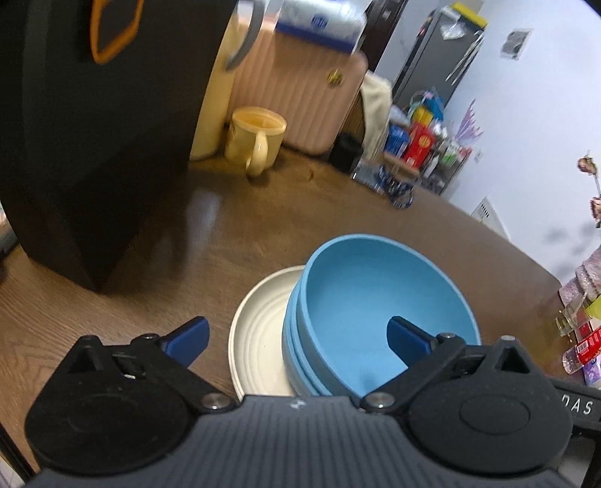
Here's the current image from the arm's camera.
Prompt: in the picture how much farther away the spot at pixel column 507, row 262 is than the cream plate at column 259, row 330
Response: Close to 0.348 metres.

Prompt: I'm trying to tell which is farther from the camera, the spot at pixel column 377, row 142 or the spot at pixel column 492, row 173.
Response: It would be the spot at pixel column 492, row 173.

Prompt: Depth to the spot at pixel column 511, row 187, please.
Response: Somewhere near 1.236 metres.

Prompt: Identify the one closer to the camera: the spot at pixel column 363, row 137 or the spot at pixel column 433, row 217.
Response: Going with the spot at pixel column 433, row 217.

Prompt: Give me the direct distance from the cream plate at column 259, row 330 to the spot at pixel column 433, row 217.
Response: Around 0.505 metres.

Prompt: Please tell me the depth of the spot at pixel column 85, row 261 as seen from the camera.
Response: Around 0.206 metres.

